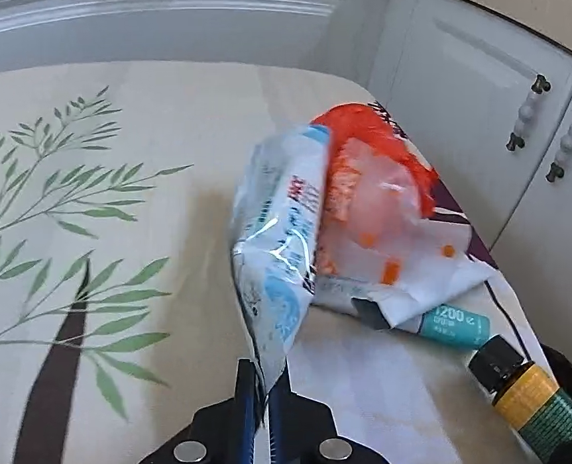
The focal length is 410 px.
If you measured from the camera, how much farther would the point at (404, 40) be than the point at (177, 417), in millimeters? 553 millimeters
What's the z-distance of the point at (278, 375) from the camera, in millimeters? 105 millimeters
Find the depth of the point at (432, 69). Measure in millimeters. 631 millimeters
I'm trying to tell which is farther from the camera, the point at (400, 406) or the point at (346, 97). the point at (346, 97)
